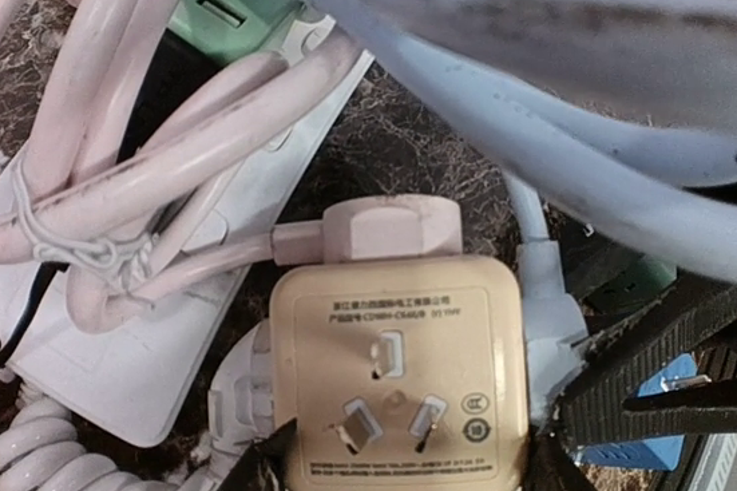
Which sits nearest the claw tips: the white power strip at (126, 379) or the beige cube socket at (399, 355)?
beige cube socket
